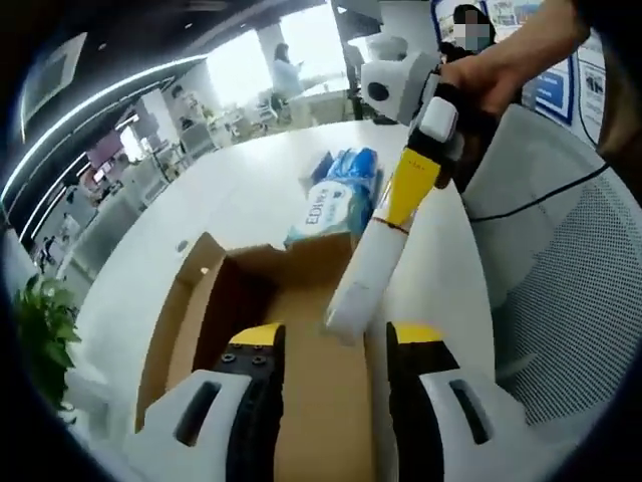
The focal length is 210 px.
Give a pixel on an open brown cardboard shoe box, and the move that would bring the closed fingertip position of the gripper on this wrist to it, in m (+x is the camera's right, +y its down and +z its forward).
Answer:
(206, 301), offset (-0.128, 0.022, 0.065)

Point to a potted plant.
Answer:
(45, 331)

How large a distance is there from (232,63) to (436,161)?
522.1 cm

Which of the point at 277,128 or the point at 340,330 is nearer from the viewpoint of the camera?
the point at 340,330

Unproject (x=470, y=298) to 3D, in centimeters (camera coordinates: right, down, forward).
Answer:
(17.6, 8.1, 21.4)

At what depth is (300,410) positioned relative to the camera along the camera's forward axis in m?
0.164

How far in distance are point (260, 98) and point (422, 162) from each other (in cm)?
463.9

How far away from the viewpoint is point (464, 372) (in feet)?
0.177

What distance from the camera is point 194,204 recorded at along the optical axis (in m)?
0.570

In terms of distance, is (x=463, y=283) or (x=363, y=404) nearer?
(x=363, y=404)

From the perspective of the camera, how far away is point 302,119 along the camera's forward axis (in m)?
2.360

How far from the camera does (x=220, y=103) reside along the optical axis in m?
3.666

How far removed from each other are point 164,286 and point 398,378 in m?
0.465

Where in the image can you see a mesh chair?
(567,301)

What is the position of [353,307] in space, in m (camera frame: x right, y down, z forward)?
(0.015, 0.045, 0.124)

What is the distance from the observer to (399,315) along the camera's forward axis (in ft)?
0.744

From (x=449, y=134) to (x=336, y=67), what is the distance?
4.186 meters

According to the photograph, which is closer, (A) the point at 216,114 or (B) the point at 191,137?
(B) the point at 191,137

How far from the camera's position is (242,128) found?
11.676ft

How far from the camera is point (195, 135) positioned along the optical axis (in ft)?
6.838

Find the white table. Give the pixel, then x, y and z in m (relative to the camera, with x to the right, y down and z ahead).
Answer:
(221, 191), at (-0.331, -0.129, 0.581)
